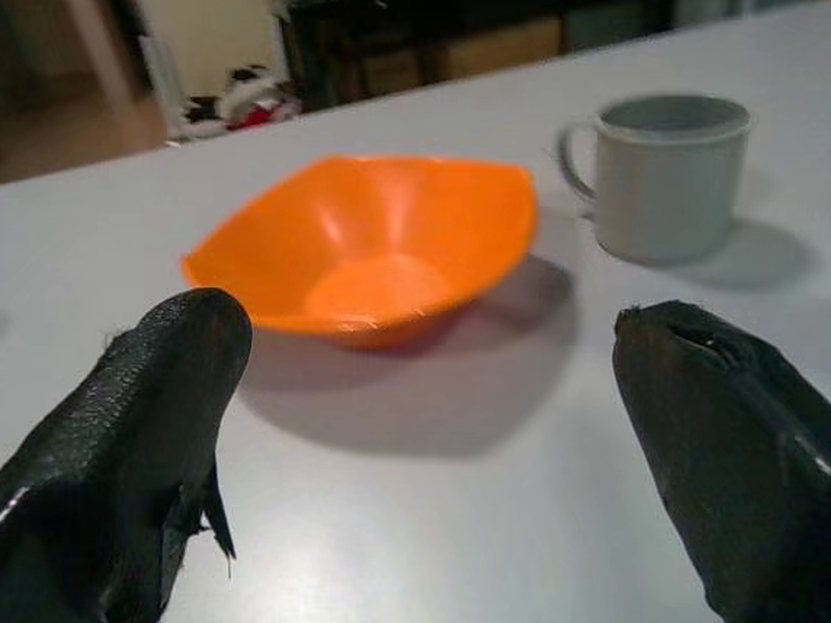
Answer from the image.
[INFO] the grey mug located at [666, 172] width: 11 centimetres
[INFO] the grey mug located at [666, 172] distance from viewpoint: 32 centimetres
